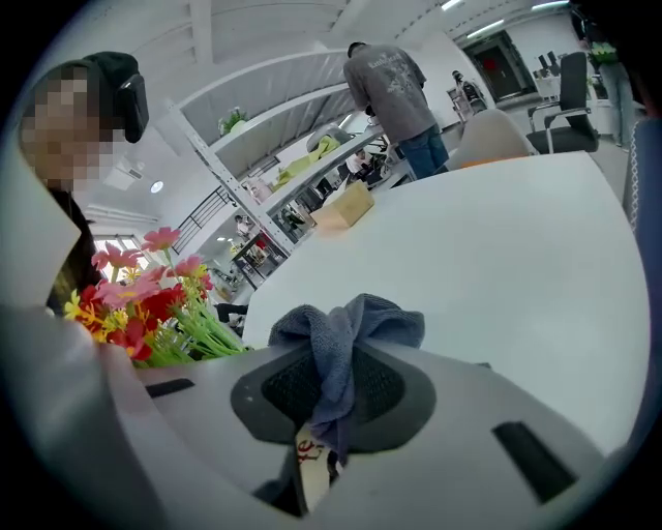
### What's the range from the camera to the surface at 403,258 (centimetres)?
20.1 cm

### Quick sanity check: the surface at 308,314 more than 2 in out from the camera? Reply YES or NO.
YES

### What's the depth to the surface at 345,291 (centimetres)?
23.2 cm

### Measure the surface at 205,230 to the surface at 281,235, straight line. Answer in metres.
7.178 m

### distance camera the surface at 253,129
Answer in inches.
26.6 in

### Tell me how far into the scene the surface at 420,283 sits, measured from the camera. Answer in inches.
6.1 in

